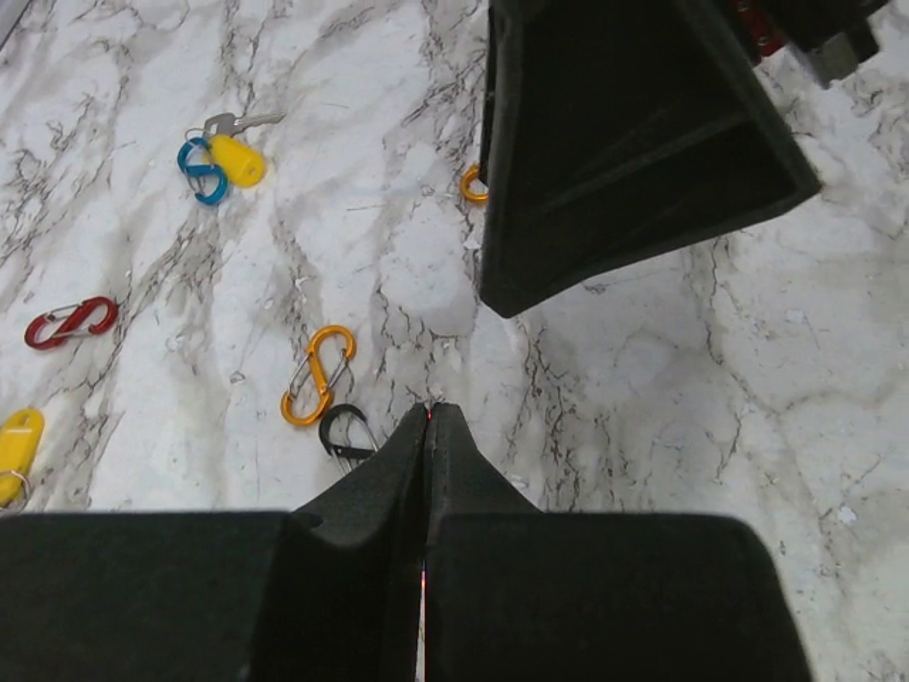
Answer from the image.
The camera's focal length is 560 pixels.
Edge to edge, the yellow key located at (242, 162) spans 2.0 cm.
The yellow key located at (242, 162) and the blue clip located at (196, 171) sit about 3.0 cm from each other.
